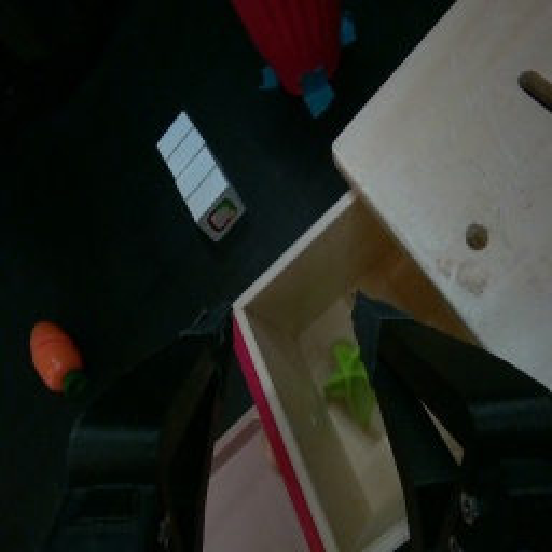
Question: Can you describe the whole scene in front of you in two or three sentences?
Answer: My dark gripper fingers reach over an open drawer with a reddish-pink front edge, and a bright green toy lies inside it. On the dark surface to the left are an orange carrot-like toy and a pale segmented block, with a red ridged object held by blue tape near the top. A pale board with a round hole covers the upper right.

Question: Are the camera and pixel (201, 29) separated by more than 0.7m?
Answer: Nope.

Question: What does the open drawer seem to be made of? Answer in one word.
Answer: Wood

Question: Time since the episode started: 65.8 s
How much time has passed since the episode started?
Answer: 65.8 seconds

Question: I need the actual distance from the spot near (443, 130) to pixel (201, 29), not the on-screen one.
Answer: 0.325m.

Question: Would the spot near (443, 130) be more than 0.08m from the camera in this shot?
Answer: Yep.

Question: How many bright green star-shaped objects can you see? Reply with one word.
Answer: One

